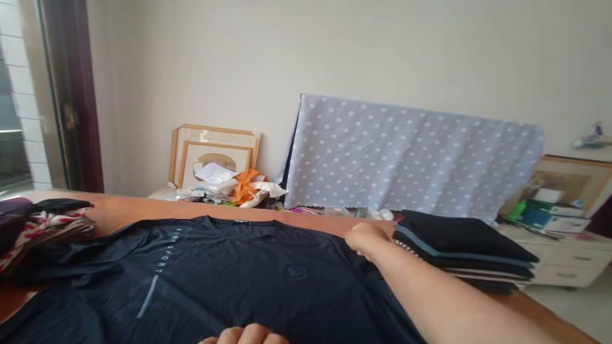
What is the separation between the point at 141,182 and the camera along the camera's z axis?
4.586ft

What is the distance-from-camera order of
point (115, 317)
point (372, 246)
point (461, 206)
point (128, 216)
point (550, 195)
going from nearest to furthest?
point (115, 317), point (372, 246), point (128, 216), point (461, 206), point (550, 195)

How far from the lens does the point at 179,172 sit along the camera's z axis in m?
1.381

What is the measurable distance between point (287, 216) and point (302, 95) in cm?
75.8

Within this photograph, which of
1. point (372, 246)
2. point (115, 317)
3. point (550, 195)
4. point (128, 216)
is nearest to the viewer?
point (115, 317)

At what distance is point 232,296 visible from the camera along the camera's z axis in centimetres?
35.0

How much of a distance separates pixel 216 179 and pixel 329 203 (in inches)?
25.68

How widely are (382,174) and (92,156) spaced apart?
148.4 cm

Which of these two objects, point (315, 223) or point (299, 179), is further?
point (299, 179)

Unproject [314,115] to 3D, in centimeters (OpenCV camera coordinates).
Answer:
(3.5, -34.0, 116.5)

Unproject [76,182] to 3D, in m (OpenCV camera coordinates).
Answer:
(-1.141, 0.068, 1.062)

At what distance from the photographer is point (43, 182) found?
43.50 inches

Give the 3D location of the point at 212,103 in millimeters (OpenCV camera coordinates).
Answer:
(-488, -471, 1241)

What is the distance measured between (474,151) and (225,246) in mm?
1454

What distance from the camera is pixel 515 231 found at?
67.45 inches

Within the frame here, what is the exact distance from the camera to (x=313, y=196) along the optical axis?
134.8 centimetres

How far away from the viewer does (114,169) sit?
1344 mm

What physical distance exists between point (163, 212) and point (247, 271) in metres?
0.322

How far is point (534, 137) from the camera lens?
4.888 ft

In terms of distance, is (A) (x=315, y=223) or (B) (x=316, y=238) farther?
(A) (x=315, y=223)

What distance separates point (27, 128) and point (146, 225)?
44.48 inches

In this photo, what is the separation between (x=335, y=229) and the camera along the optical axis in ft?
2.130

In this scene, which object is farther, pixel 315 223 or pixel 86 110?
pixel 86 110
